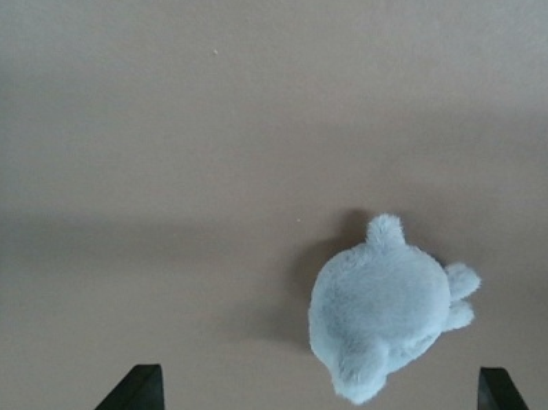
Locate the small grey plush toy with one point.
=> (380,307)
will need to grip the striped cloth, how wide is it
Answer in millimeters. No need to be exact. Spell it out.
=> striped cloth not visible
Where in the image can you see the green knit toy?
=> not in the image
